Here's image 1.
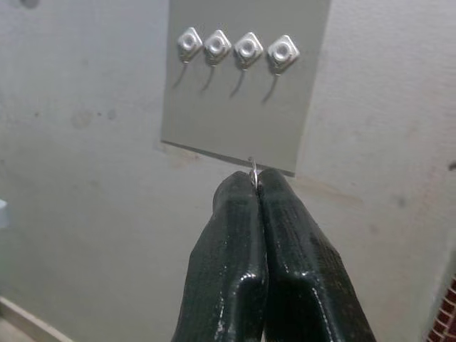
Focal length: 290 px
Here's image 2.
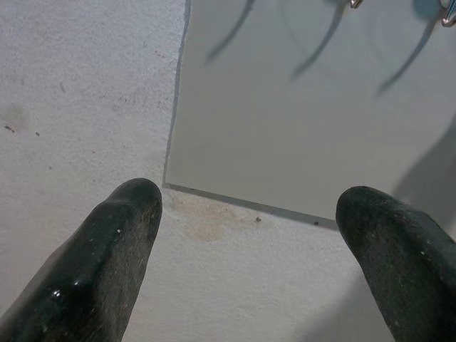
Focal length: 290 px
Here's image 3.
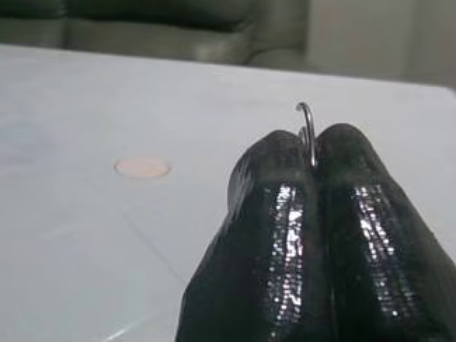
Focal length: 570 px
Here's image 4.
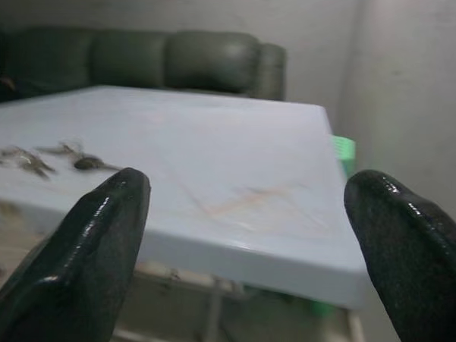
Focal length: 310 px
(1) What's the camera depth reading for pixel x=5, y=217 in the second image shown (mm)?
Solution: About 297 millimetres.
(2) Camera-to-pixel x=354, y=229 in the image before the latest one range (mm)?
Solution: About 69 millimetres.
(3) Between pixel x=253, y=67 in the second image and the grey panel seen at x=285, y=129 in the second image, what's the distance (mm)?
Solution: About 53 millimetres.
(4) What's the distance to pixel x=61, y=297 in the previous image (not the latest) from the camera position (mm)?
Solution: About 344 millimetres.
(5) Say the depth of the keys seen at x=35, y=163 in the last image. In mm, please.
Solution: About 404 millimetres.
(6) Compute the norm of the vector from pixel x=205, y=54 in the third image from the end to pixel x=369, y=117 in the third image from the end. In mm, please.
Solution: About 132 millimetres.
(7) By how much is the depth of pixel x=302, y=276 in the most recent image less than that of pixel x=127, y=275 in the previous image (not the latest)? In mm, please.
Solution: 91 millimetres.
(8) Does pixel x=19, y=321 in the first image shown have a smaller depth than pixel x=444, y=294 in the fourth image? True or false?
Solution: False.
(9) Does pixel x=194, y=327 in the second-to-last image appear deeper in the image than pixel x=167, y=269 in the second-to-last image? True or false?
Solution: False.
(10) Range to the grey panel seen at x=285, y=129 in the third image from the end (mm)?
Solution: About 231 millimetres.
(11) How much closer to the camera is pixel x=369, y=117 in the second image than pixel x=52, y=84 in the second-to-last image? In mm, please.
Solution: 551 millimetres.
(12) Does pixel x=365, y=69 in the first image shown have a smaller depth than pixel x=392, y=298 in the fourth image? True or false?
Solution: False.
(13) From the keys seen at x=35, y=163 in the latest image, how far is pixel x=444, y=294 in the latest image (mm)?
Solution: About 454 millimetres.
